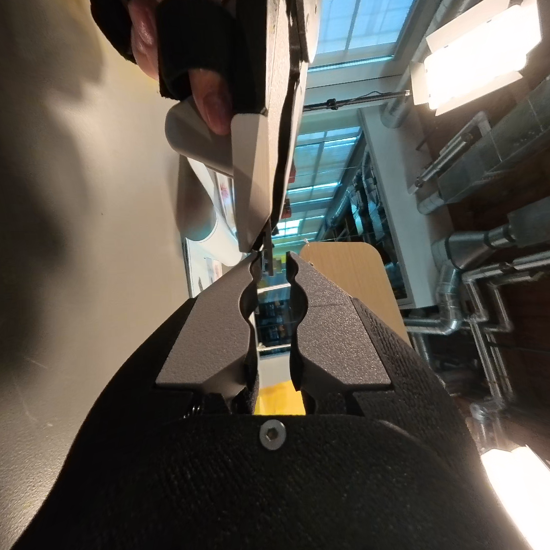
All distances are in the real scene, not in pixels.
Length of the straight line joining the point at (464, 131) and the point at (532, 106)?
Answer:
76cm
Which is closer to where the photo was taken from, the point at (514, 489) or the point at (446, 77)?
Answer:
The point at (514, 489)
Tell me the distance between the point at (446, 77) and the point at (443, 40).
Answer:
13cm
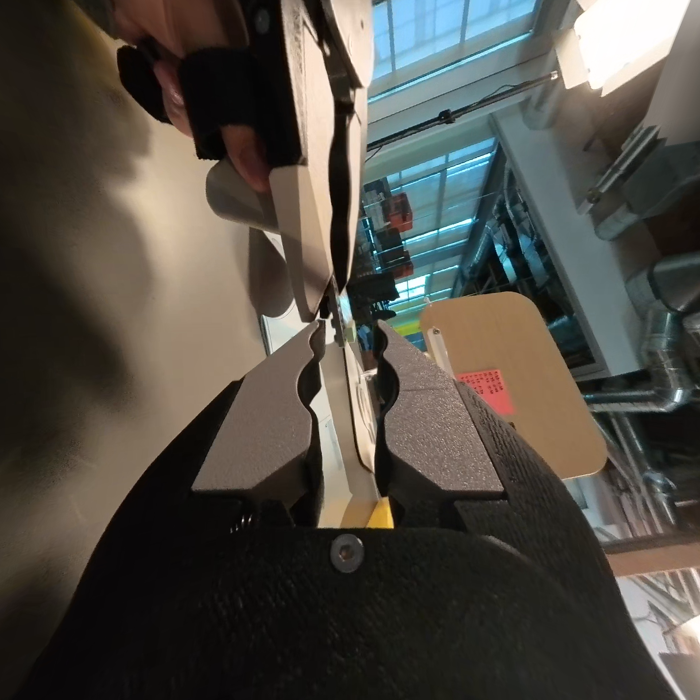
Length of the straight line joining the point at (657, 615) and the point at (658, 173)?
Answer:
482cm
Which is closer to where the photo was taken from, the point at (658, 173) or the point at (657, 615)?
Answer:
The point at (658, 173)
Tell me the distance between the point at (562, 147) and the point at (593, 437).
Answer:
365cm
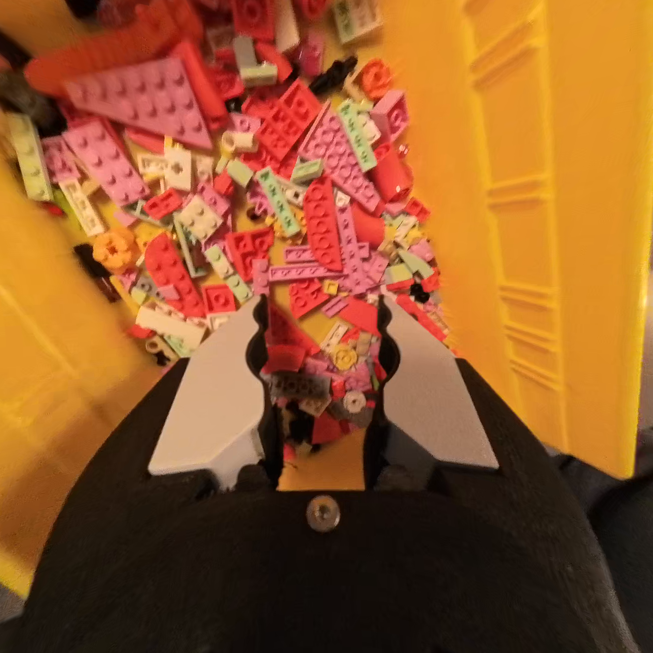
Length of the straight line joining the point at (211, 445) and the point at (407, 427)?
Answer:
5cm
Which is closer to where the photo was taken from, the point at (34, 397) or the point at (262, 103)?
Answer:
The point at (34, 397)
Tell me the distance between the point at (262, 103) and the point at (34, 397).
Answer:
15cm
